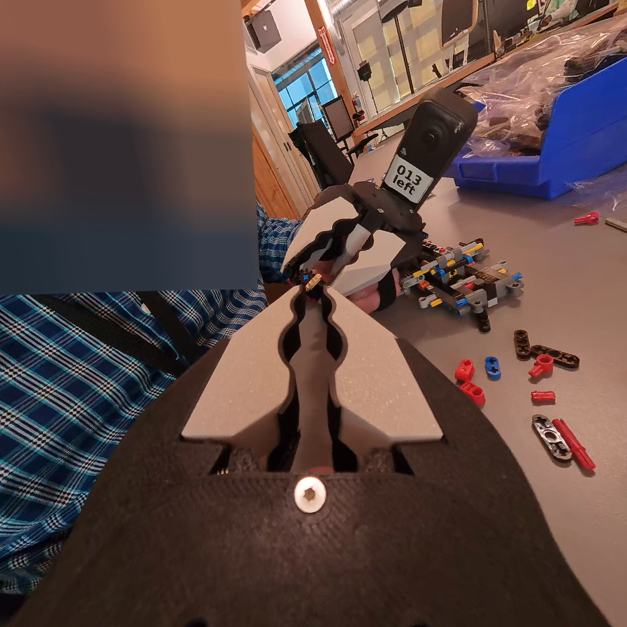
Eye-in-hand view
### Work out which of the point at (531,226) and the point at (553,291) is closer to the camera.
The point at (553,291).

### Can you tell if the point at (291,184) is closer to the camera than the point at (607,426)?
No.

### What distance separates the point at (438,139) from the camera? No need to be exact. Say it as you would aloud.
Twenty centimetres.

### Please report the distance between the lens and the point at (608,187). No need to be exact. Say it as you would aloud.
Twenty-six centimetres.

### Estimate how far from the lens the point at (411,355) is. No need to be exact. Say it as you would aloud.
Nine centimetres.

